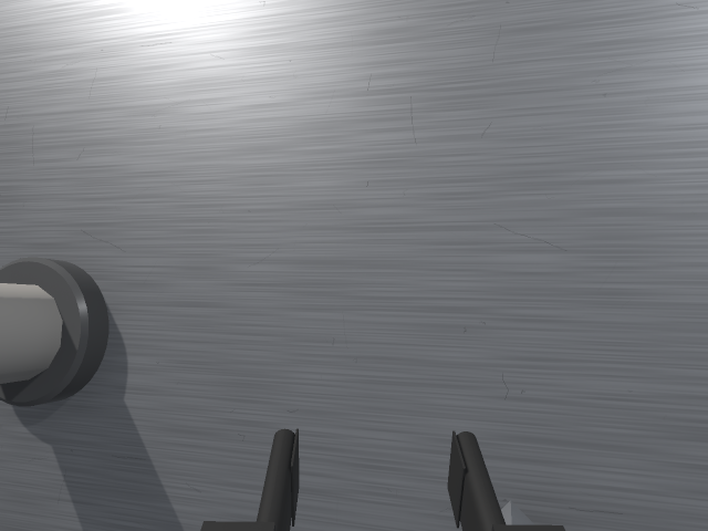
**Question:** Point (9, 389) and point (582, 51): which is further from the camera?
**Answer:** It would be point (9, 389).

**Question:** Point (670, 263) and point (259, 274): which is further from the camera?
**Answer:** It would be point (259, 274).

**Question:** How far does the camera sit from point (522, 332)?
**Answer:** It's 0.271 m away.

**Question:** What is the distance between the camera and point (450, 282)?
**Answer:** About 0.283 m from the camera.

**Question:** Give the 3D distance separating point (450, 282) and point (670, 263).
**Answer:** They're about 0.103 m apart.

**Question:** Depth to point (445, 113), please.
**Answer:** Somewhere near 0.293 m.

